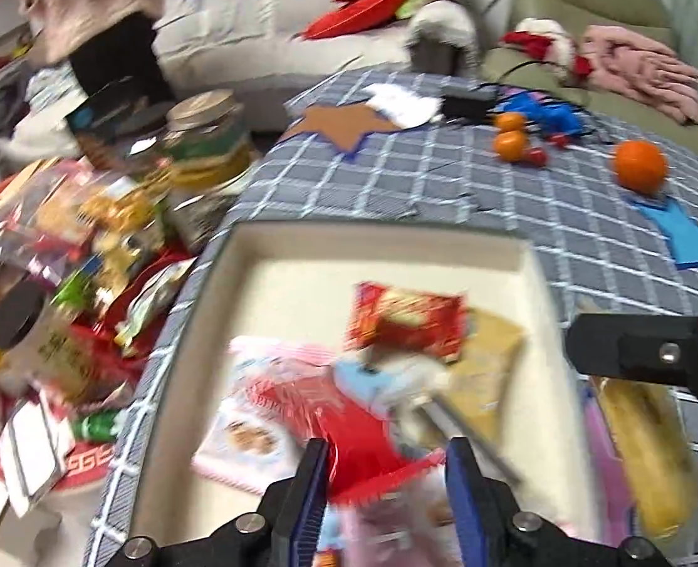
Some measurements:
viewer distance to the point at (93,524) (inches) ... 6
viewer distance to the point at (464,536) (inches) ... 3
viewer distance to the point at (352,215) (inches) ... 12
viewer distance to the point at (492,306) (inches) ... 9
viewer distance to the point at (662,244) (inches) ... 11
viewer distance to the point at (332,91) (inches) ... 21
